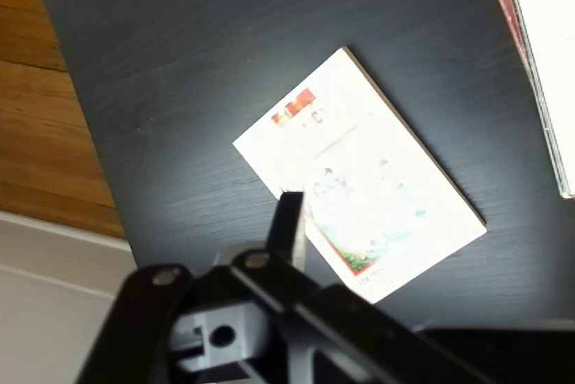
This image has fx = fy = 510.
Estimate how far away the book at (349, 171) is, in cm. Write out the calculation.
Physical size: about 19.5 cm
Endpoints: (288, 94), (427, 270)
Size in the image = sqrt((427 - 288)^2 + (270 - 94)^2) = 224 px
Distance from the camera = focal length * physical size / size in the image = 510 * 19.5 / 224 = 44.4 cm
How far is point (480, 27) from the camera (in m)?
0.402
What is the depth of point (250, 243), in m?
0.487
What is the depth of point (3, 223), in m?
1.041
